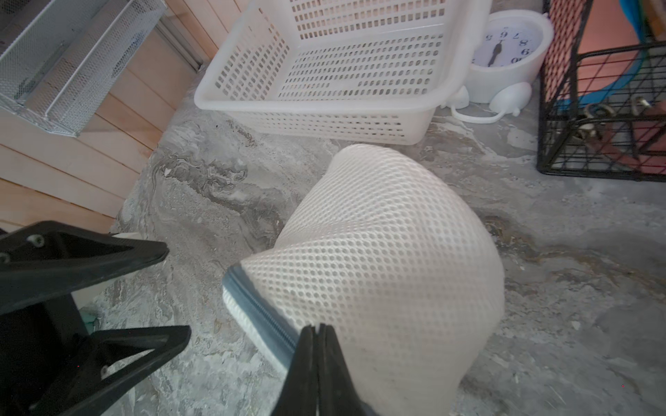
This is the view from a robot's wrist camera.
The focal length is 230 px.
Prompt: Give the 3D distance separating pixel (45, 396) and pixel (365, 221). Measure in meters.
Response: 0.182 m

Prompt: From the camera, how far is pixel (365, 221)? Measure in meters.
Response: 0.137 m

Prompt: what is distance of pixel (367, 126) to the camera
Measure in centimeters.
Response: 26.2 cm

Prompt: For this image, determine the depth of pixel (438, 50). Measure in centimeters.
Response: 32.5 cm

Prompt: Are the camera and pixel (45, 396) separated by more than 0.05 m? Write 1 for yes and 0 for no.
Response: 1

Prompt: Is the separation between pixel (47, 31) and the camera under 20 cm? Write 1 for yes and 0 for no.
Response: 0

